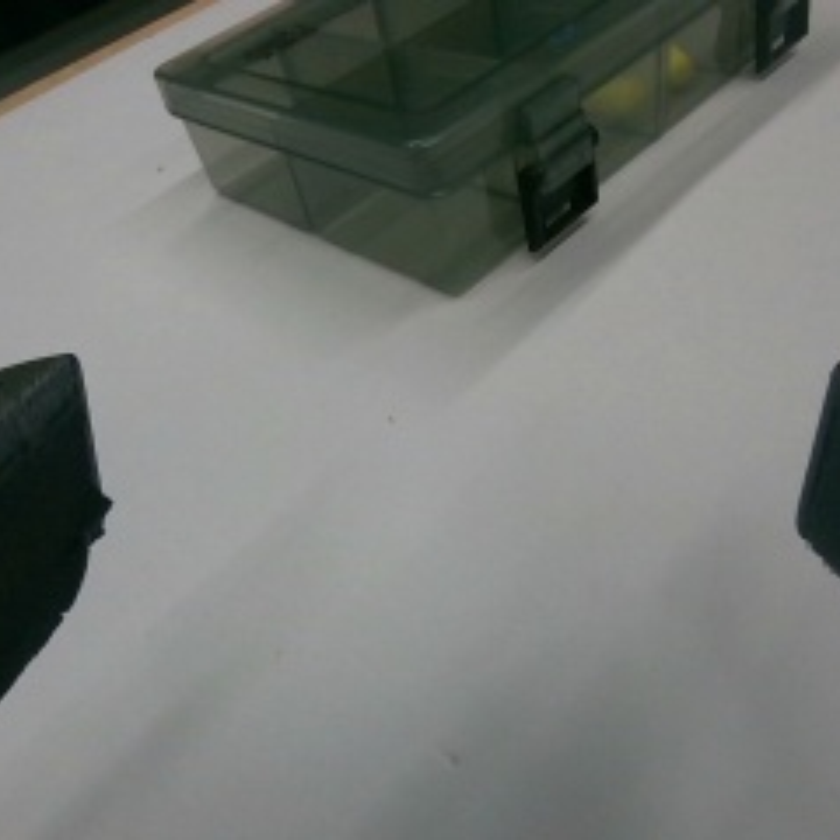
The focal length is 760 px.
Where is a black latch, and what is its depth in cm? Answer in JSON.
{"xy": [558, 176], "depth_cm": 19.7}
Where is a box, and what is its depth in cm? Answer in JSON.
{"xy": [418, 127], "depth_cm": 18.2}
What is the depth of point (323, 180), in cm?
21.7
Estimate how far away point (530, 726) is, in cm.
12.5
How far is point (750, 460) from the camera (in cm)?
15.3
